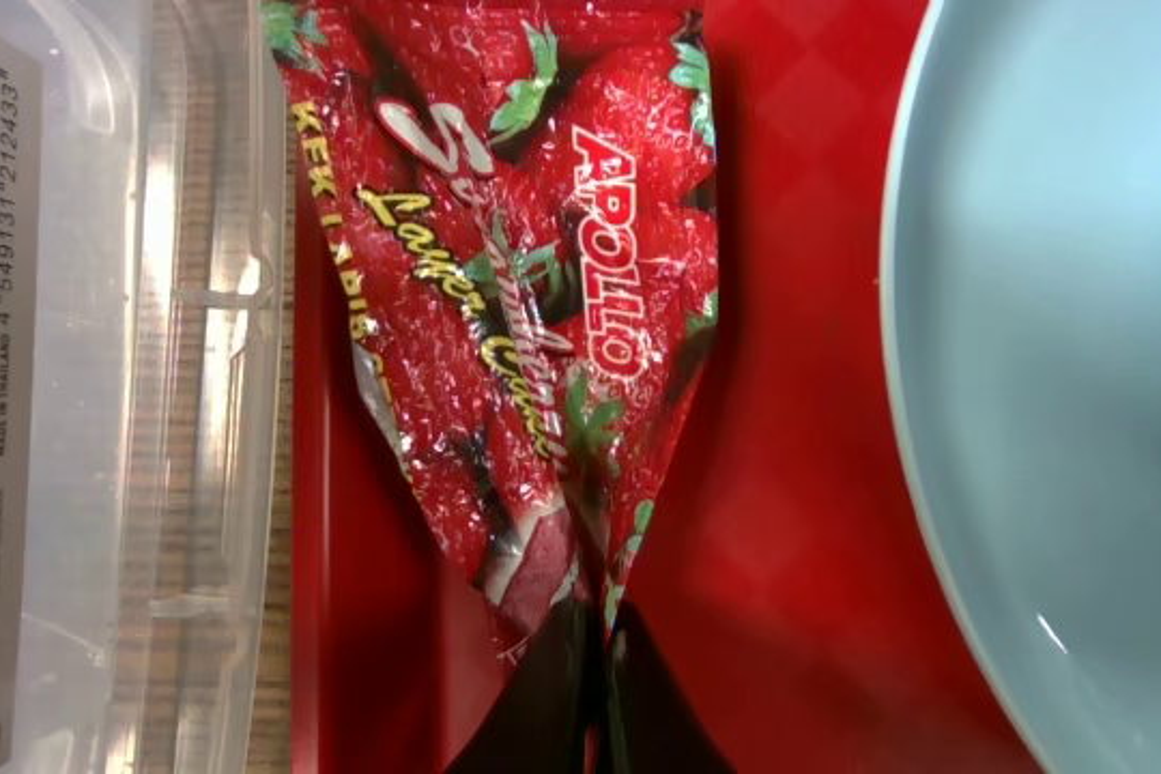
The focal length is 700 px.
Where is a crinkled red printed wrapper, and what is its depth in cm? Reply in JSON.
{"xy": [506, 119], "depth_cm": 9.5}
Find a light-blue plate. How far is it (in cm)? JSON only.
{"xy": [1084, 237], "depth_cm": 9.6}
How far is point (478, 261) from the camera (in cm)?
9.3
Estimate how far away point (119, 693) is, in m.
0.104
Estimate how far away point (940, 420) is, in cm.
9.4
